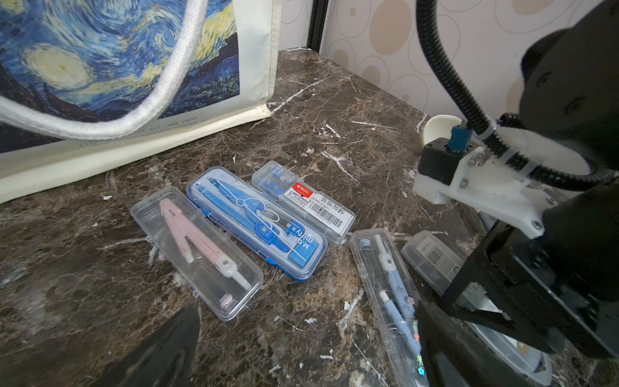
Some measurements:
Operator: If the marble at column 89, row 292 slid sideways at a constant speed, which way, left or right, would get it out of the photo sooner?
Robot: left
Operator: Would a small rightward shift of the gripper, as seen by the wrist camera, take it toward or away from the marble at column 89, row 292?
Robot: away from
